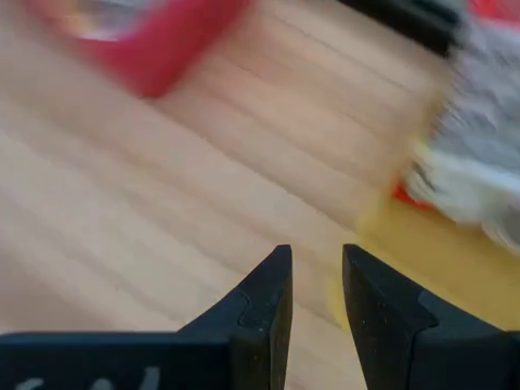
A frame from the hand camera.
The gripper is lined up with the yellow bin at (453, 260) once it moves 8.8 cm to the right and 5.3 cm down.
The forward offset of the yellow bin at (453, 260) from the gripper's fingertips along the gripper's pointing direction is 8.5 cm.
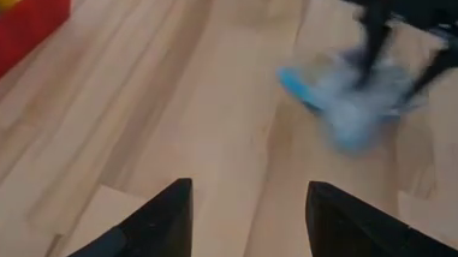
The forward offset of the packet at (350, 97) from the gripper's fingertips along the gripper's pointing direction is 32.2 cm.
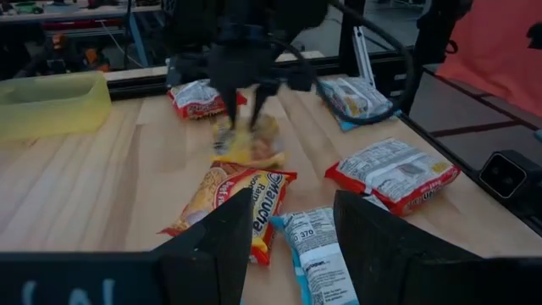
The forward offset of the yellow packet at (250, 146) from the gripper's fingertips along the gripper's pointing direction is 26.9 cm.
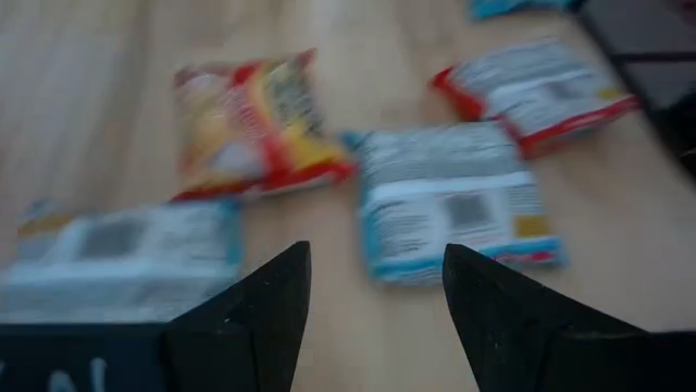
The forward offset of the blue-and-white packet at (451, 212) from the gripper's fingertips along the gripper's pointing direction is 10.8 cm.
